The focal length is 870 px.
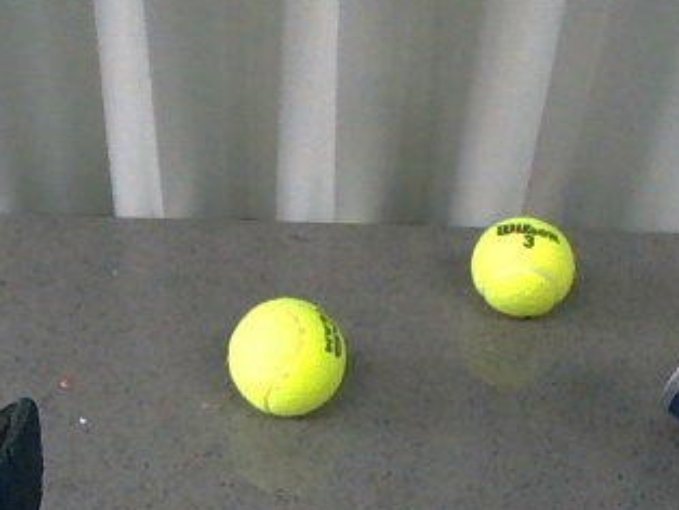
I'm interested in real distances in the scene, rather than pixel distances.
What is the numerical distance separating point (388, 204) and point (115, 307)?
0.25 metres

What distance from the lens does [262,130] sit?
69.0 cm

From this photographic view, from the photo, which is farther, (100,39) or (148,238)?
(148,238)

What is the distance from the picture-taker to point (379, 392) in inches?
20.95

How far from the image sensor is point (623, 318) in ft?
2.06

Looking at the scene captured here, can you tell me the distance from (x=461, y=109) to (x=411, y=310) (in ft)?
0.57

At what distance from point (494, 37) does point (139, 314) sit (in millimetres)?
327

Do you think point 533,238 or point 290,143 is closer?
point 533,238

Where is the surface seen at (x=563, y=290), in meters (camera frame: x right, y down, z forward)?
(0.155, 0.025, 0.604)

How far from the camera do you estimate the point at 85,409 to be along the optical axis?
0.50 m

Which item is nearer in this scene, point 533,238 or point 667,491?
point 667,491

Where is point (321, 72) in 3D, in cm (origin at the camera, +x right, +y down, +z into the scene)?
(-1.4, -13.5, 63.8)

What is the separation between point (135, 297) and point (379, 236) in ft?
0.68

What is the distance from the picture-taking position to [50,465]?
45.8 cm

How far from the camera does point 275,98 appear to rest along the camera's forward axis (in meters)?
0.67

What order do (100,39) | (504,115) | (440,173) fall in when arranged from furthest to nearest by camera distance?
(440,173) > (504,115) > (100,39)

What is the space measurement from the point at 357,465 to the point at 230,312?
16.3 centimetres

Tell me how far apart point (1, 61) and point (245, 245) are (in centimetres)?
23.0

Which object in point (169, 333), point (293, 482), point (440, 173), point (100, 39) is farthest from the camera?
point (440, 173)

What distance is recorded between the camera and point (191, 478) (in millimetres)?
459

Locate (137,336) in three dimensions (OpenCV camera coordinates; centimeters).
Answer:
(-13.3, 5.3, 56.2)

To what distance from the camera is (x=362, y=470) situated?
1.557 feet

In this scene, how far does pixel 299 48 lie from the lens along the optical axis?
25.00 inches
